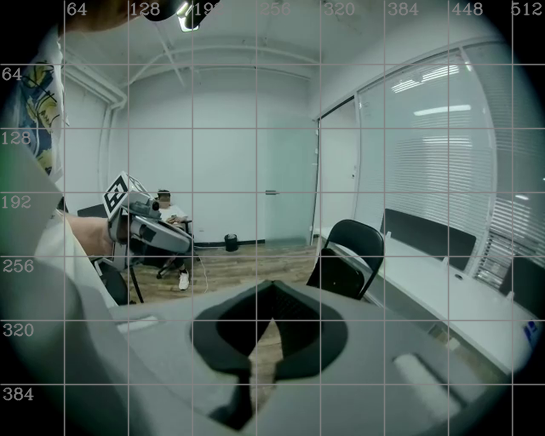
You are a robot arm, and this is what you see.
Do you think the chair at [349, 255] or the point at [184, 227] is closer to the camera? the chair at [349, 255]
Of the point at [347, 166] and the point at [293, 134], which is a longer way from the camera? the point at [347, 166]
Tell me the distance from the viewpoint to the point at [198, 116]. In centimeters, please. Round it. 159cm
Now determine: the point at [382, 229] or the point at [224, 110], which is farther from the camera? the point at [224, 110]
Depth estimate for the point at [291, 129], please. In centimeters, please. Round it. 187cm
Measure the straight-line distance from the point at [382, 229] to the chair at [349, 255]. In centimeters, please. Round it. 58cm
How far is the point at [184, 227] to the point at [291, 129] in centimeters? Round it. 226cm
